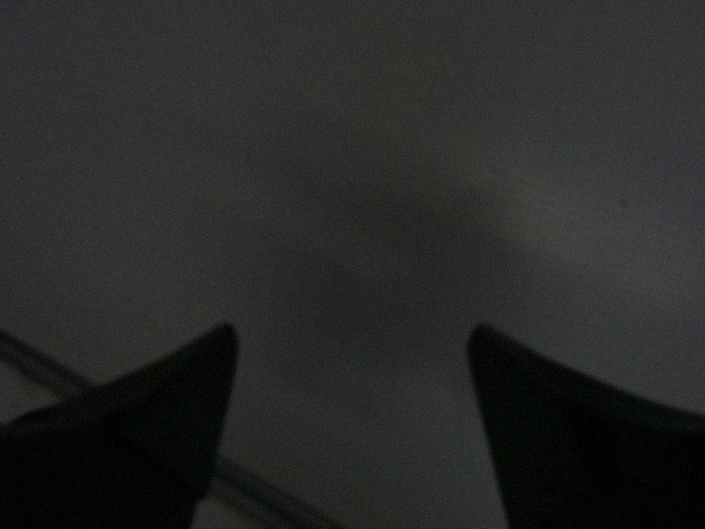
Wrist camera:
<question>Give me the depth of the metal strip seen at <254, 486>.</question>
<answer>28.3 cm</answer>
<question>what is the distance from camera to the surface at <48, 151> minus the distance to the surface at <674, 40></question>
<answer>9.3 cm</answer>
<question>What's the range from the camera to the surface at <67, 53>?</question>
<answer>27.4 cm</answer>
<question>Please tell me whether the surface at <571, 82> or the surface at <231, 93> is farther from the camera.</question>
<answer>The surface at <231, 93></answer>
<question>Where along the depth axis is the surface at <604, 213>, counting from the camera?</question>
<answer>21.0 cm</answer>
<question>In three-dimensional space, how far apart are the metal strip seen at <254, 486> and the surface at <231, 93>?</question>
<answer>24.6 cm</answer>
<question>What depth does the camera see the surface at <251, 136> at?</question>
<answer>25.0 cm</answer>
